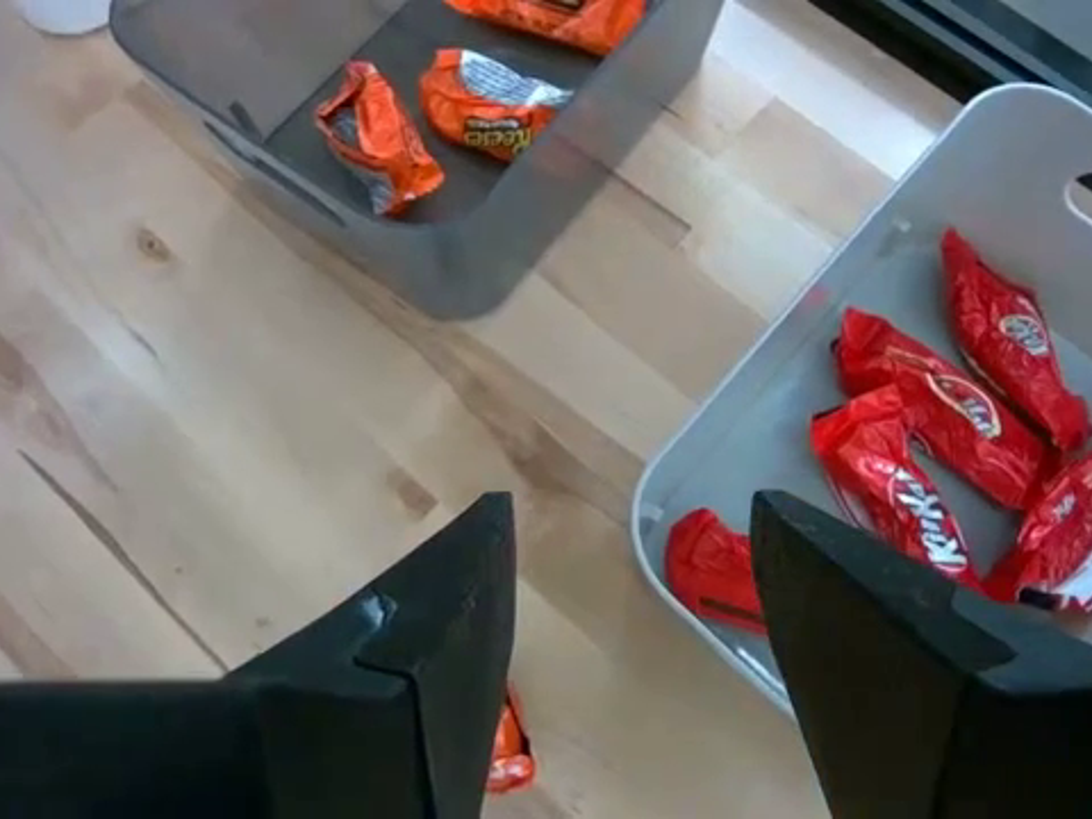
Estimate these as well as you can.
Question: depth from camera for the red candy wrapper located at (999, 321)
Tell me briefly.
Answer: Roughly 0.260 meters from the viewpoint.

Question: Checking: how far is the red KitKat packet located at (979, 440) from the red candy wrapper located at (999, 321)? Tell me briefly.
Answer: Roughly 0.045 meters in a straight line.

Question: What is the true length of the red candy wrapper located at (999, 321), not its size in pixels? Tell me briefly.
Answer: That's around 0.086 meters.

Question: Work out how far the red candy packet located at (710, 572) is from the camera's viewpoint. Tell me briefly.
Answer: I'd say 0.233 meters.

